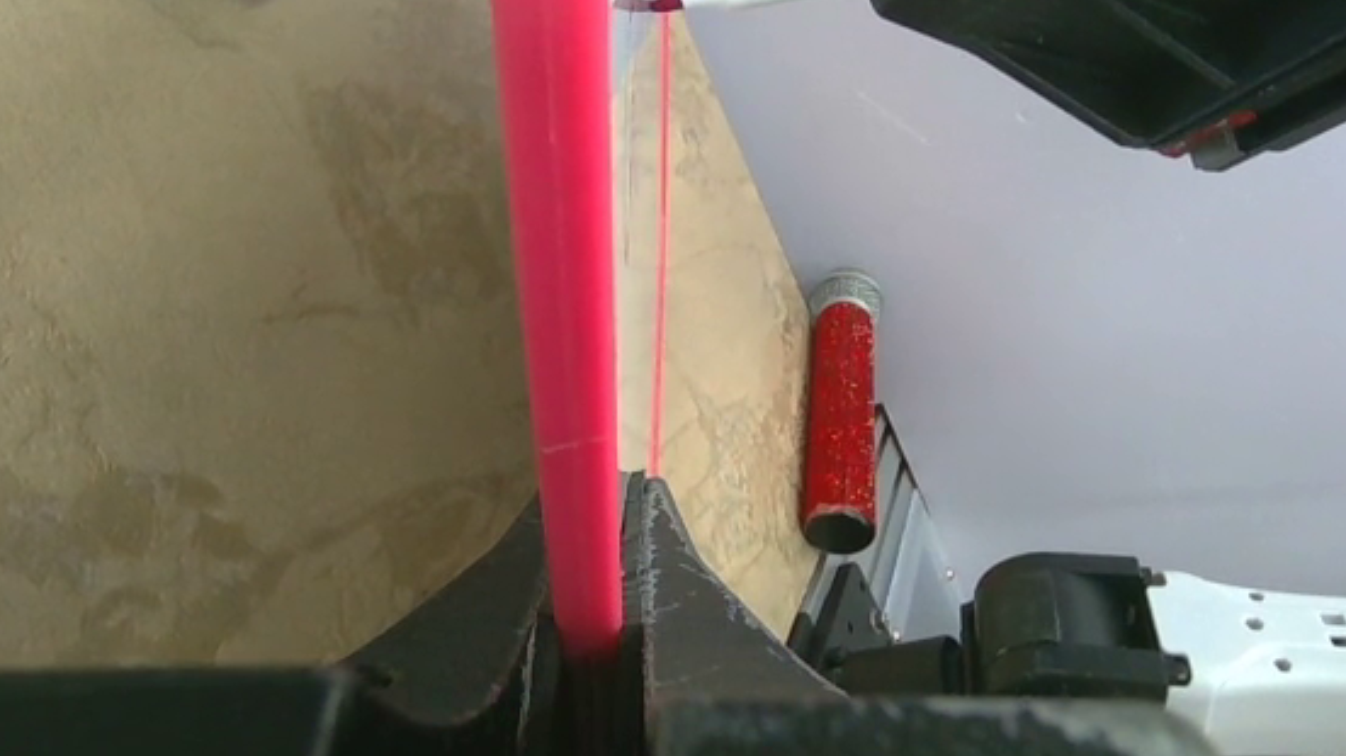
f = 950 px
**Determine the physical width of the red tube. Roughly is fine. Say it as you would aloud.**
Four centimetres.

